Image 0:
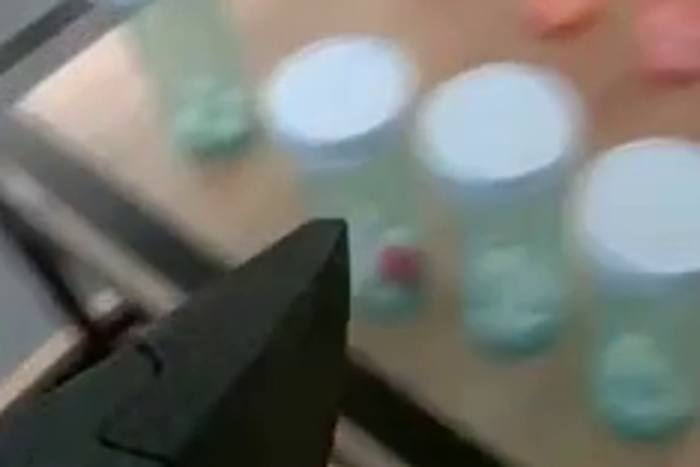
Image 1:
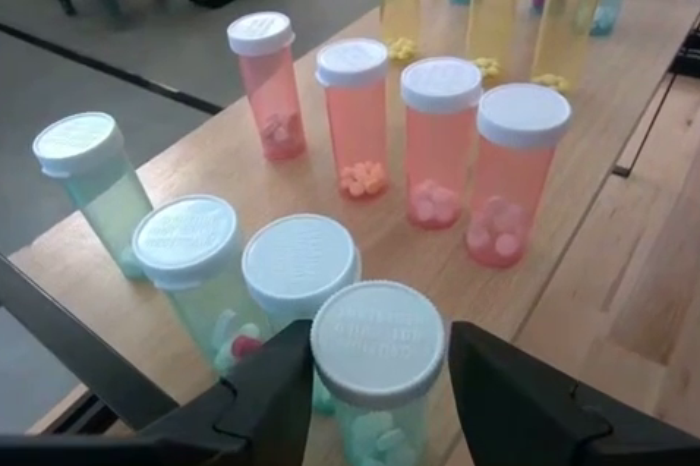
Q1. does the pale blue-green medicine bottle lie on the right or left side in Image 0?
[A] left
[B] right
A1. [B]

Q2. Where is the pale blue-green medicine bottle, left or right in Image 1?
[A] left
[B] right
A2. [A]

